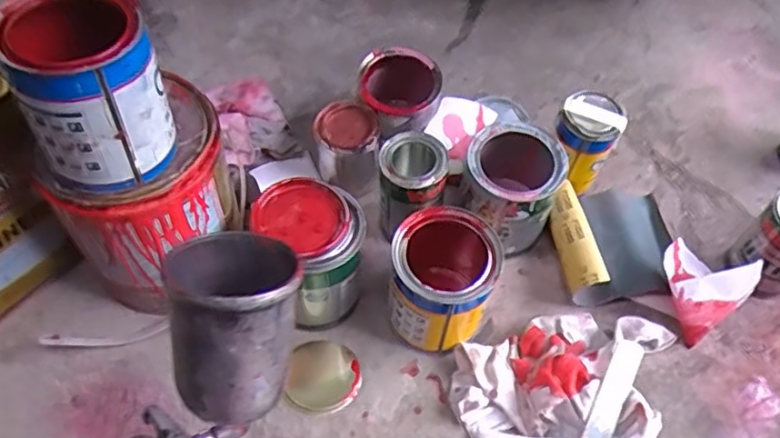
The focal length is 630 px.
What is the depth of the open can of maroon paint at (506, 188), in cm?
72.6
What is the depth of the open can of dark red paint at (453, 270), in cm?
65.5
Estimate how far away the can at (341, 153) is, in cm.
75.2
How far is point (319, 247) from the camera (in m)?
0.613
